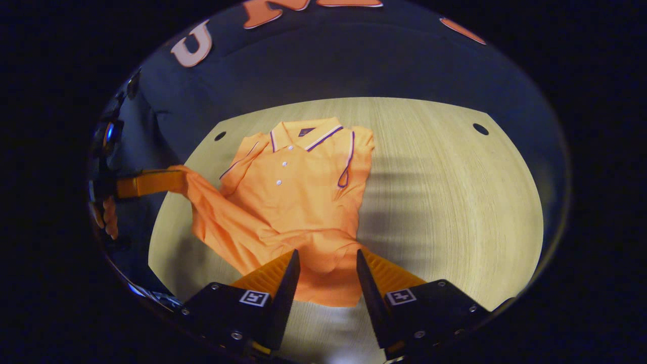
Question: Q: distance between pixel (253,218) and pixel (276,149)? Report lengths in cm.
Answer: 17.3 cm

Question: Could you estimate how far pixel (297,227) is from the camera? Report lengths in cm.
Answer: 21.6 cm

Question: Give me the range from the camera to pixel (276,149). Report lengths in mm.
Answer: 322 mm

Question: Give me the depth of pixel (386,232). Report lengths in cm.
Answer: 19.4 cm

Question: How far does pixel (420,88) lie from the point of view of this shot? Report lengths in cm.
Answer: 32.8 cm

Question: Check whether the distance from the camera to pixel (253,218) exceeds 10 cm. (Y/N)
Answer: Y

